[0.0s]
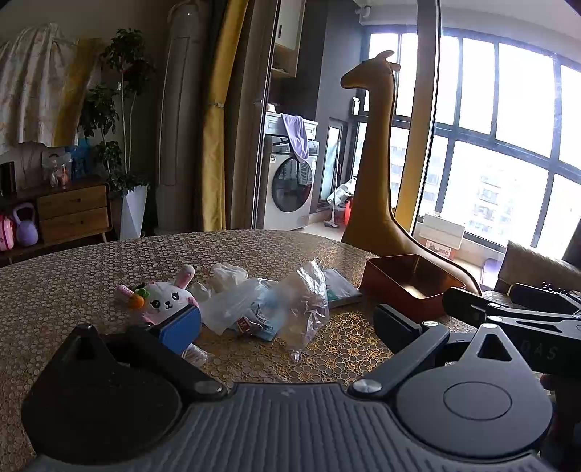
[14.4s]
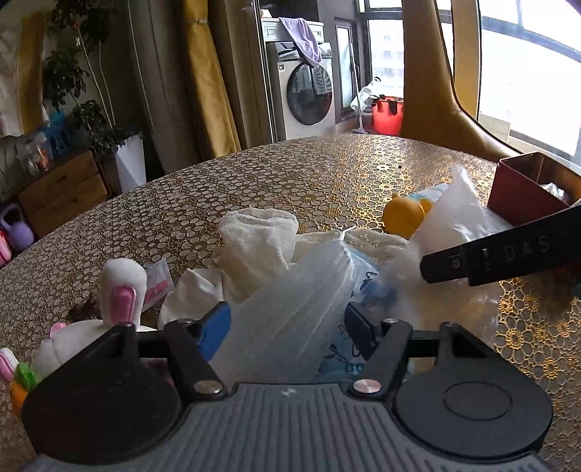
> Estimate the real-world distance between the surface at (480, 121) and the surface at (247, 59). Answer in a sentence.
The distance from the surface at (480, 121) to the surface at (247, 59) is 1.751 m.
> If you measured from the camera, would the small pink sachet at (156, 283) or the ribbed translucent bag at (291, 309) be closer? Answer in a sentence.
Measured from the camera, the closer of the small pink sachet at (156, 283) and the ribbed translucent bag at (291, 309) is the ribbed translucent bag.
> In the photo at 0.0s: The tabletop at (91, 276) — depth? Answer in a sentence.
From the look of it, the tabletop at (91, 276) is 0.491 m from the camera.
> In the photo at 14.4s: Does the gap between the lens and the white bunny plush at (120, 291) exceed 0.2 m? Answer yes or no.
no
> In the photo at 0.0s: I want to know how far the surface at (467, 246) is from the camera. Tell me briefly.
The surface at (467, 246) sits 2.187 m from the camera.
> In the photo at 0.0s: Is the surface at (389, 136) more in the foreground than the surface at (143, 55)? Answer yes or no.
yes
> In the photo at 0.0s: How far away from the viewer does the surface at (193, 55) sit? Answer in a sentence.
In camera coordinates, the surface at (193, 55) has a depth of 1.425 m.
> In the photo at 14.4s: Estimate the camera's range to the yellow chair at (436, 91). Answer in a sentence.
Seen from the camera, the yellow chair at (436, 91) lies at a depth of 0.605 m.
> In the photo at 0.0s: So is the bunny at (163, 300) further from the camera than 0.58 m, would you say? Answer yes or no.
no
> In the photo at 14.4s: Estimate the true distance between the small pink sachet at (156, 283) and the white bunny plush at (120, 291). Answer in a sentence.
distance from the small pink sachet at (156, 283) to the white bunny plush at (120, 291) is roughly 0.142 m
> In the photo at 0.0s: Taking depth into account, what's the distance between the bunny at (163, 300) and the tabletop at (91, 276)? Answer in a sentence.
The actual distance between the bunny at (163, 300) and the tabletop at (91, 276) is close to 0.304 m.
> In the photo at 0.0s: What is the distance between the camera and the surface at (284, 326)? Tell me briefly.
The surface at (284, 326) sits 0.432 m from the camera.
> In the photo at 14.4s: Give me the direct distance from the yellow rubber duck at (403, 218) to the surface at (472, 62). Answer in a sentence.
The actual distance between the yellow rubber duck at (403, 218) and the surface at (472, 62) is close to 0.880 m.
